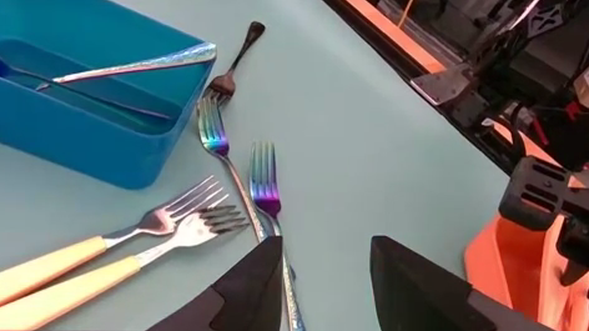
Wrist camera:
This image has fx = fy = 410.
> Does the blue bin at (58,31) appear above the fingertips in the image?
Yes.
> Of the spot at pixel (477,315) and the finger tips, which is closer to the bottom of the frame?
The spot at pixel (477,315) is nearer the bottom of the frame than the finger tips.
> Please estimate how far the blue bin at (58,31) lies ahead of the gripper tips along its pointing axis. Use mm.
260 millimeters forward.
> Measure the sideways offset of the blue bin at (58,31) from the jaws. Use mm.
Roughly 203 millimeters left.
